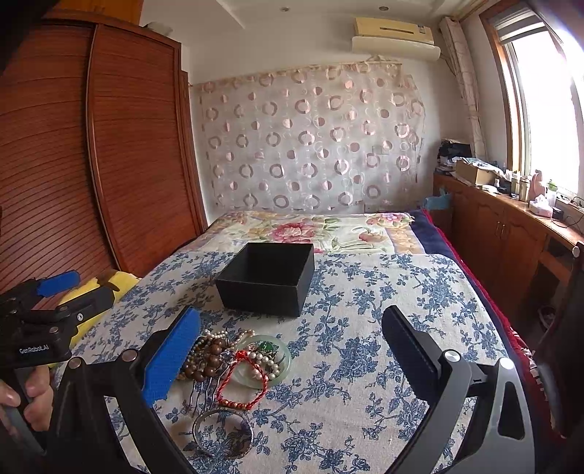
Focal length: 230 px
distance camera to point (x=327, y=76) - 5 feet
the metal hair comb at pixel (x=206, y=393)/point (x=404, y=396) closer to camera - point (x=404, y=396)
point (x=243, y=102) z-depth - 6 feet
